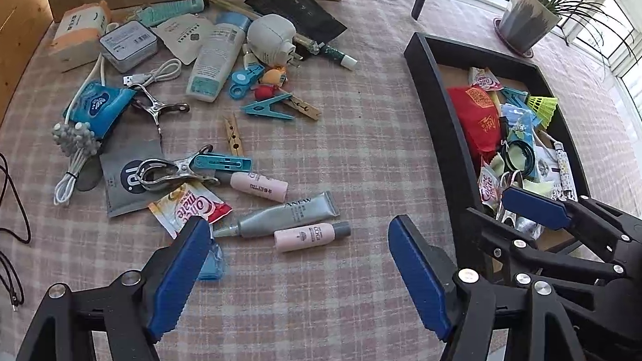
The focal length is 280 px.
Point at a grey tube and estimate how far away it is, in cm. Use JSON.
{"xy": [315, 209], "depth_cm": 26.9}
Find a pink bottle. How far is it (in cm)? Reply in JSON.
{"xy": [308, 236], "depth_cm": 24.4}
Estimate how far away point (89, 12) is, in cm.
30.8
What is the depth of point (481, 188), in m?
0.278
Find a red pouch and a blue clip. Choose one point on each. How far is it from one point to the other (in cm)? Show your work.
Red pouch: at (474, 107), depth ≈ 31.3 cm
Blue clip: at (243, 79), depth ≈ 30.3 cm
Difference across the image ≈ 28.8 cm
Depth difference = 31.3 - 30.3 = 1.0 cm
Distance = sqrt(difference across the image^2 + depth difference^2) = sqrt(28.8^2 + 1.0^2) = 28.8 cm
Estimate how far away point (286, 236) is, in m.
0.241
